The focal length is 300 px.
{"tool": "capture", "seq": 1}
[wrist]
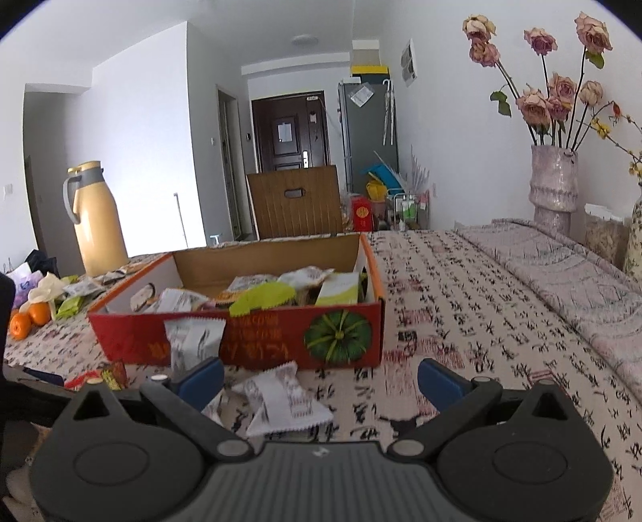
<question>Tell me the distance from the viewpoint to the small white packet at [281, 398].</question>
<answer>In this image, the depth of the small white packet at [281, 398] is roughly 20.4 cm.</answer>
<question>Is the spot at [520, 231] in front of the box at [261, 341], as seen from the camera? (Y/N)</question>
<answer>N</answer>
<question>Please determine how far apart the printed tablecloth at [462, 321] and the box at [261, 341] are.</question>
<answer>The vector from the printed tablecloth at [462, 321] to the box at [261, 341] has a length of 22.8 cm.</answer>
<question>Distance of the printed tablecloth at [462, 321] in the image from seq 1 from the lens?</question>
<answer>The printed tablecloth at [462, 321] in the image from seq 1 is at a depth of 32.4 cm.</answer>
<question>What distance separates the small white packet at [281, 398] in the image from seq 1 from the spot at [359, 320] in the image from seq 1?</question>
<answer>The distance separating the small white packet at [281, 398] in the image from seq 1 and the spot at [359, 320] in the image from seq 1 is roughly 9.0 cm.</answer>
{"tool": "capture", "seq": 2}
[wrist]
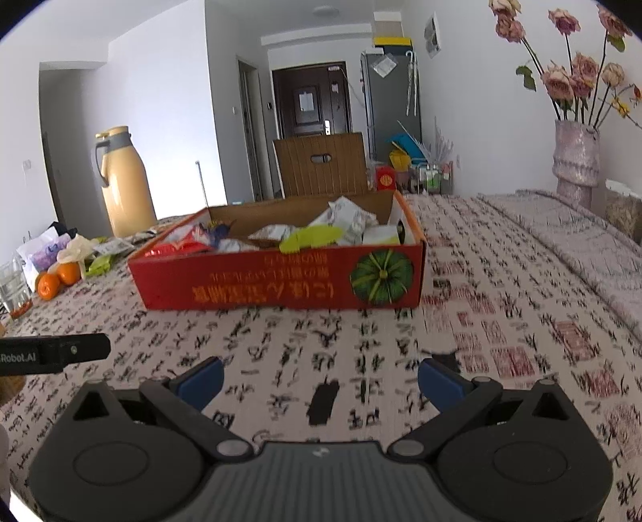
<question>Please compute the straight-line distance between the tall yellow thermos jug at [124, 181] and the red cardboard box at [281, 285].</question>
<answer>The actual distance between the tall yellow thermos jug at [124, 181] and the red cardboard box at [281, 285] is close to 64.2 cm.</answer>
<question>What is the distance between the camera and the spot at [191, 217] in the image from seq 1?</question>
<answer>The z-distance from the camera to the spot at [191, 217] in the image from seq 1 is 271.0 cm.</answer>
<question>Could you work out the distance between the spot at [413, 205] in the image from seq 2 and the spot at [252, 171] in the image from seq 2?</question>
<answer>The spot at [413, 205] in the image from seq 2 and the spot at [252, 171] in the image from seq 2 sit about 332.1 cm from each other.</answer>
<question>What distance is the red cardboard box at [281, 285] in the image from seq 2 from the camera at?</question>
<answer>The image puts the red cardboard box at [281, 285] in the image from seq 2 at a depth of 28.6 cm.</answer>
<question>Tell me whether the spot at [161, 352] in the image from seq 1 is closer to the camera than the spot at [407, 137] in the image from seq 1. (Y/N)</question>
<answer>Y</answer>
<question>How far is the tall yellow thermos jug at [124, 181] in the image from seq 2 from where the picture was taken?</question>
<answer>The image puts the tall yellow thermos jug at [124, 181] in the image from seq 2 at a depth of 61.6 cm.</answer>
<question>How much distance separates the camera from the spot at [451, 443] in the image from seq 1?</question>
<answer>The depth of the spot at [451, 443] in the image from seq 1 is 5.4 cm.</answer>
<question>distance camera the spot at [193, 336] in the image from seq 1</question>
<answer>The z-distance from the camera to the spot at [193, 336] in the image from seq 1 is 24.0 cm.</answer>
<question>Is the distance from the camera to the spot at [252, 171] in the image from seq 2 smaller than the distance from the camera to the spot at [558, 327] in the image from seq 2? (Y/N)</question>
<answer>N</answer>
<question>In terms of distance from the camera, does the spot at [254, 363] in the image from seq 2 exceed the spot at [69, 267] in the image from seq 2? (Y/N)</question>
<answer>N</answer>
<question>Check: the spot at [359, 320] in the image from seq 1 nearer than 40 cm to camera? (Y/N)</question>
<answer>Y</answer>
